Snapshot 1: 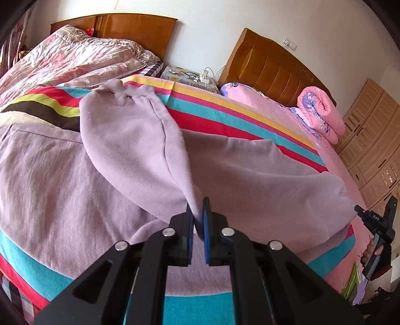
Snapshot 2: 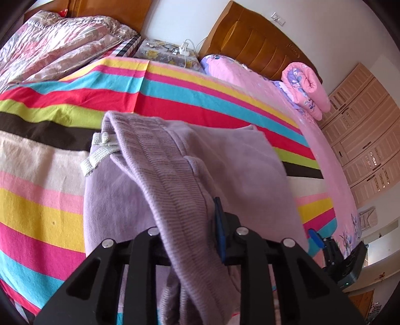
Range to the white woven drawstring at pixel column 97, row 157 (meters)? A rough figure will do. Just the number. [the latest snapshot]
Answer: 0.11
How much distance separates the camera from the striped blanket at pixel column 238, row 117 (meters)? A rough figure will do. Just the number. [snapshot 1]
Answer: 0.43
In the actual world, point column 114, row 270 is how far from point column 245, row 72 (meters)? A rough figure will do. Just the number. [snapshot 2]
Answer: 1.38
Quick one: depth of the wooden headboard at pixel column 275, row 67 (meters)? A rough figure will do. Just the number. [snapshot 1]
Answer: 1.20
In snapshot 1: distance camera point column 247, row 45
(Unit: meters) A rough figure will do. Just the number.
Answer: 1.07
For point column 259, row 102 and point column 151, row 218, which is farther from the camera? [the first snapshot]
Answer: point column 259, row 102
